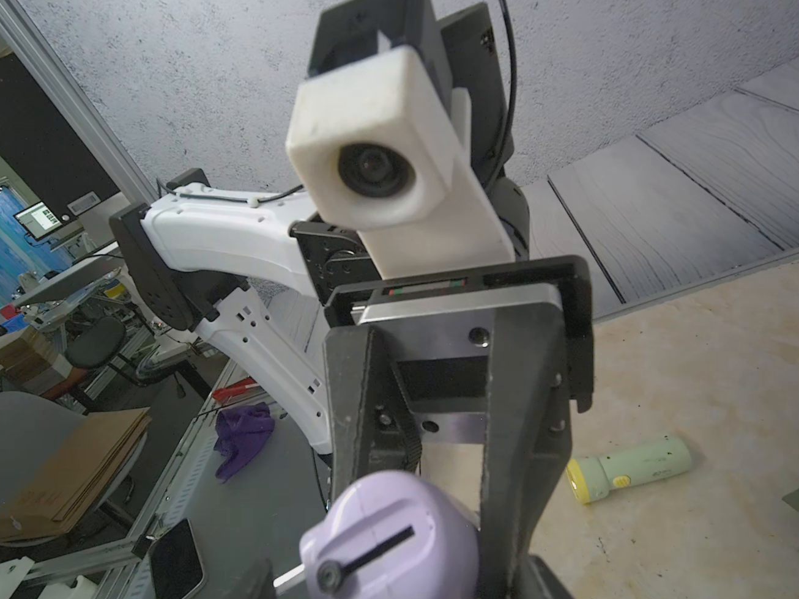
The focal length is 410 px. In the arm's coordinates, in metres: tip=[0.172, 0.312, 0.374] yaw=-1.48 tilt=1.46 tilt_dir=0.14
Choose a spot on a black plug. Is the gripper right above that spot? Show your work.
Black plug: pixel (330, 575)
Where the gripper would land: (401, 566)
Error right in the image ≈ -0.011 m
Error up in the image ≈ -0.005 m
Image right, in the arm's axes = (cos(yaw), sin(yaw)) = (cos(-1.48), sin(-1.48)) = (0.091, -0.996)
Image up, in the arm's axes = (-sin(yaw), cos(yaw)) = (0.996, 0.091)
Move = error right × image right + error up × image up = -0.011 × (0.091, -0.996) + (-0.005) × (0.996, 0.091) = (-0.006, 0.011) m
Target = tip + move = (0.172, 0.312) + (-0.006, 0.011) = (0.166, 0.323) m
Distance to move = √((-0.006)² + 0.011²) = 0.013 m
Lined up (within 0.02 m)? 0.013 < 0.02, so yes
